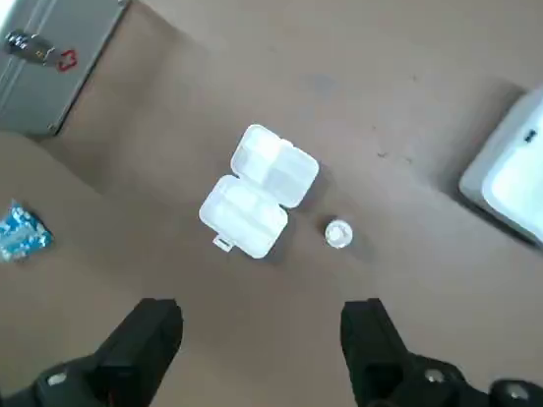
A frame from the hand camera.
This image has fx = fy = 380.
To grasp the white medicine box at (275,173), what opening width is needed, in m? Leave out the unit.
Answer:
0.100
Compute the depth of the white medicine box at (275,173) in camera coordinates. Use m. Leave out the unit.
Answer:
0.501
